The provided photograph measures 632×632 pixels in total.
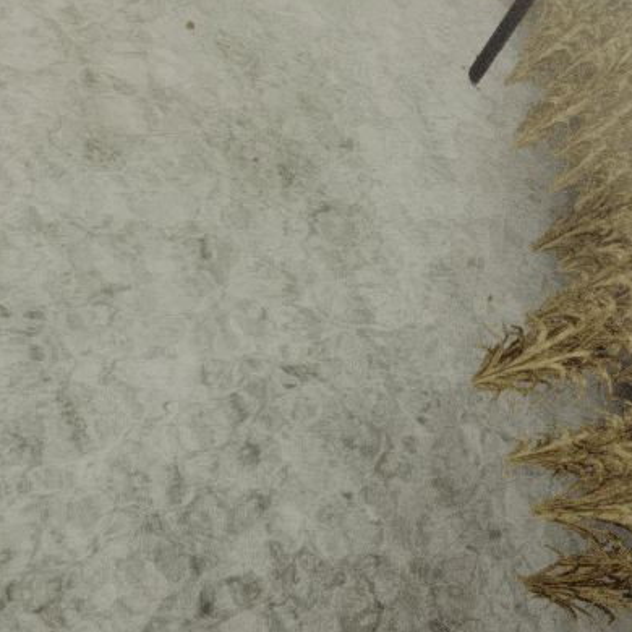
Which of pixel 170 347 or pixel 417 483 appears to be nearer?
pixel 170 347

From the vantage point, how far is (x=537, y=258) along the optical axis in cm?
835

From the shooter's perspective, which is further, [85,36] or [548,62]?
[548,62]

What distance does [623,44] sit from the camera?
9.80 m

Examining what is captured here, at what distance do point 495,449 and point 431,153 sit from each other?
4498 millimetres

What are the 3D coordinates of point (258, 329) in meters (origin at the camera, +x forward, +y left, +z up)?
(5.34, 0.60, -0.13)

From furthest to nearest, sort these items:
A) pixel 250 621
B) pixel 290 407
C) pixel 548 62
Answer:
pixel 548 62 → pixel 290 407 → pixel 250 621

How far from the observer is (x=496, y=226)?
26.8 feet

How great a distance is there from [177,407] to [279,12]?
6.18 meters

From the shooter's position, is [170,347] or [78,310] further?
[170,347]

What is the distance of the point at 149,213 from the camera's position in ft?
17.1

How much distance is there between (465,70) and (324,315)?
6529 millimetres

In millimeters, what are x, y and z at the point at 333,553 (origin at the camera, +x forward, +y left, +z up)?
(4845, -143, -2163)

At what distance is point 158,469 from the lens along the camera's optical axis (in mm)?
4348

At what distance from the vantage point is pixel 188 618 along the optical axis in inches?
160

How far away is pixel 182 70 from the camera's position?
6196 millimetres

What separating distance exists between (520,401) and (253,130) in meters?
4.88

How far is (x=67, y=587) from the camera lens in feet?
12.3

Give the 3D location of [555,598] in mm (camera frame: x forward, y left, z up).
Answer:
(5103, -2241, -2657)

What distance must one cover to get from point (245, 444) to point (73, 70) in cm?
437

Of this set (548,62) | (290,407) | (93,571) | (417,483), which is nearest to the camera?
(93,571)

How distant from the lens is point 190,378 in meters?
4.78

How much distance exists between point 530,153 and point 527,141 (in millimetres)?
780
